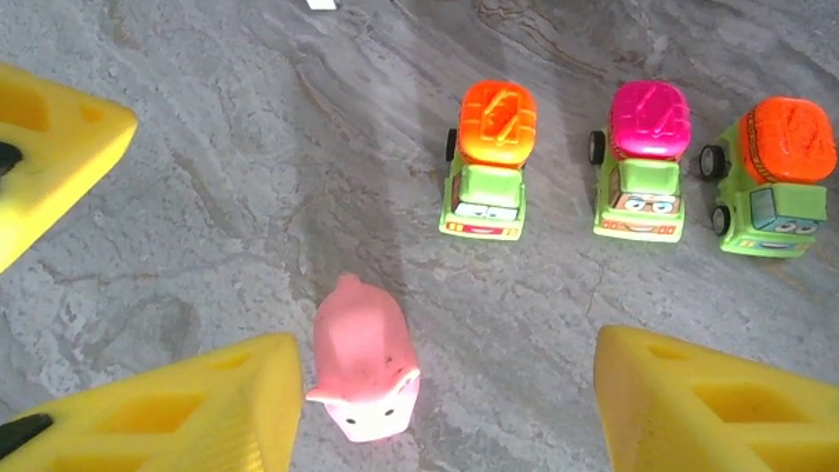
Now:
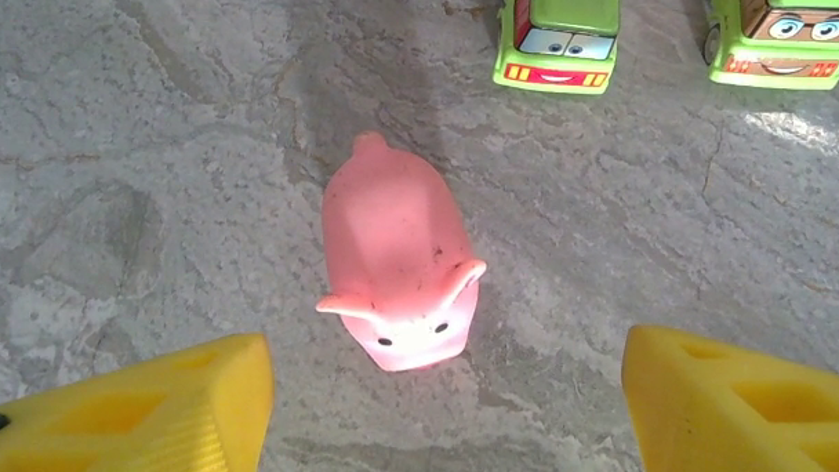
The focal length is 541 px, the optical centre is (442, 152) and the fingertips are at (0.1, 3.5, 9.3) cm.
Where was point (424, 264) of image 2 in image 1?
[378, 368]
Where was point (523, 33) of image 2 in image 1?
[456, 204]
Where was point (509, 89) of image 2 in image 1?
[451, 235]
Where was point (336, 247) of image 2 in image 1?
[321, 355]
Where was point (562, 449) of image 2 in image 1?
out of view
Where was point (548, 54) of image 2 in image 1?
[474, 217]
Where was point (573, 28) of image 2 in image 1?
[488, 204]
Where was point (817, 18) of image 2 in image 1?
[653, 200]
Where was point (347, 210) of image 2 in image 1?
[329, 329]
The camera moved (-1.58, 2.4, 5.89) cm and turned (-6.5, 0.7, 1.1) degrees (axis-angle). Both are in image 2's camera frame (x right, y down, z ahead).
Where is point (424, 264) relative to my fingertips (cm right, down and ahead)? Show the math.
Match in image 1: (378, 368)
Lens distortion: small
Corrected for the turn = (378, 368) rotated by (6.5, -0.7, -1.1) degrees = (377, 301)
Parallax in x = 377 - 424 = -47 px
Pixels from centre = 377 - 442 = -65 px
Depth = (focal length · move right - pixels from centre · move ahead) / parallax = (541 · (-1.58) - (-65) · 5.89) / (-47) = (-854.78 - (-382.85)) / (-47) = -471.93 / (-47) = 10.0 cm
Right of the camera = (x - centre x) · depth / focal length = (424 - 442) · 10.0 / 541 = -0.3 cm
Down from the camera = (y - centre y) · depth / focal length = (264 - 152) · 10.0 / 541 = 2.1 cm
Offset = (right, down, depth) - fingertips = (-0.3, 2.1, 10.0) - (0.1, 3.5, 9.3) = (-0.4, -1.4, 0.7) cm
Is that point where the fingertips would close? maybe
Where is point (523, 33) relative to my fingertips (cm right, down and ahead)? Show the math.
Match in image 1: (456, 204)
Lens distortion: small
Corrected for the turn = (456, 204) rotated by (6.5, -0.7, -1.1) degrees = (450, 142)
Parallax in y = 142 - 33 = 109 px
Pixels from centre = 142 - 152 = -10 px
Depth = (focal length · move down - pixels from centre · move ahead) / parallax = (541 · 2.4 - (-10) · 5.89) / 109 = (1298.4 - (-58.9)) / 109 = 1357.3 / 109 = 12.5 cm
Right of the camera = (x - centre x) · depth / focal length = (523 - 442) · 12.5 / 541 = 1.9 cm
Down from the camera = (y - centre y) · depth / focal length = (33 - 152) · 12.5 / 541 = -2.7 cm
Offset = (right, down, depth) - fingertips = (1.9, -2.7, 12.5) - (0.1, 3.5, 9.3) = (1.8, -6.2, 3.2) cm
Is that point where the fingertips would close? no
